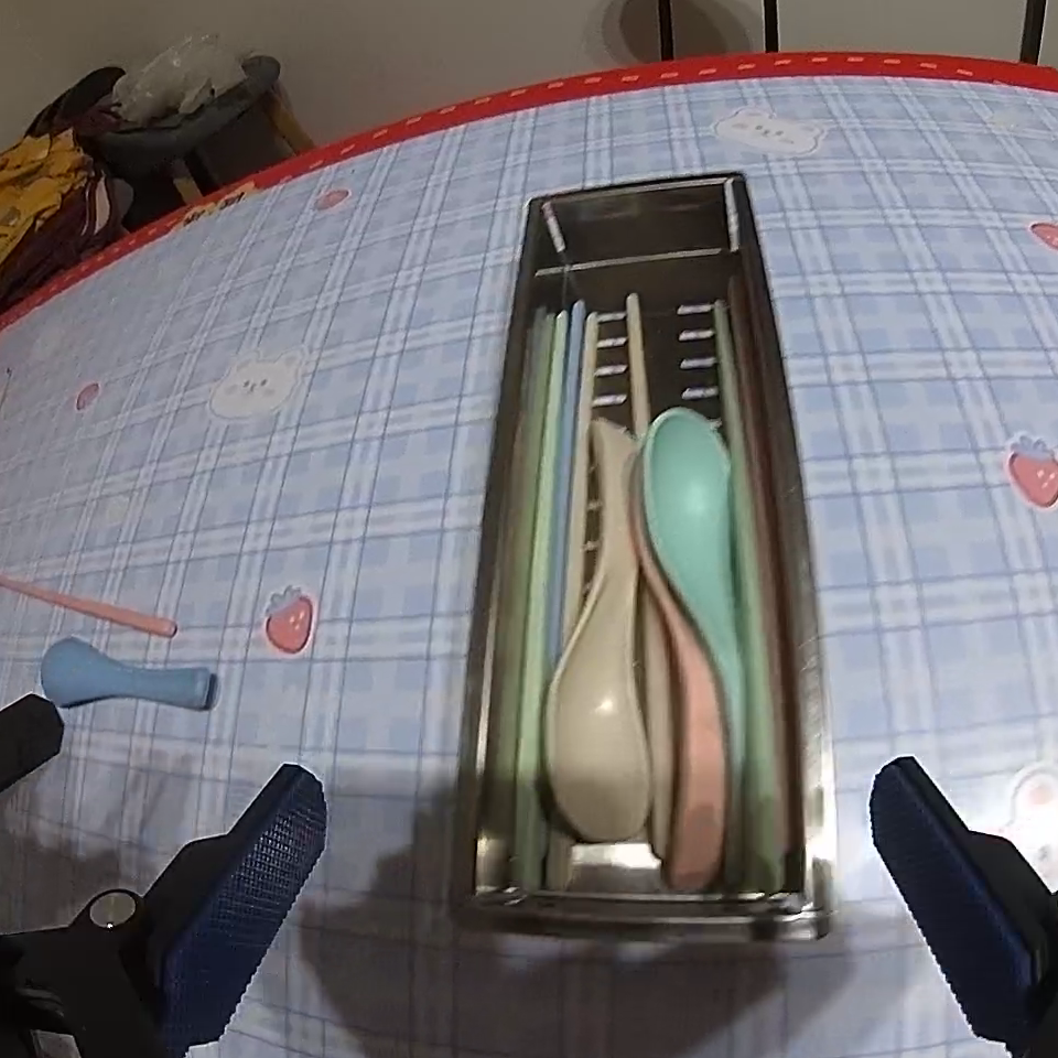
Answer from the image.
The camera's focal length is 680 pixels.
> How about the steel tray, does it exceed 210 millimeters across? Answer in JSON.
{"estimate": false}
> the steel tray vs the teal spoon, which is further away
Answer in JSON.
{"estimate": "teal spoon"}
